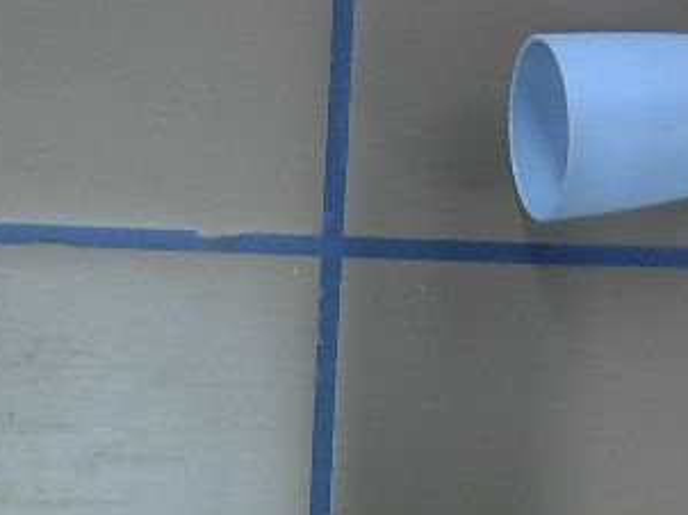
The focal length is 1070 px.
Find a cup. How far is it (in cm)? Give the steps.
Position in the image: (623, 119)
Endpoints: (650, 33), (660, 201)
Size in pixels = √((660 − 650)² + (201 − 33)²) = 168 px
Actual size ≈ 6.8 cm
Distance = focal length × actual size ÷ size in pixels = 1070 × 6.8 ÷ 168 = 43.3 cm
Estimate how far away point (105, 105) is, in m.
0.488
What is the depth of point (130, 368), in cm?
50.7
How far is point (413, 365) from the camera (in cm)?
50.6
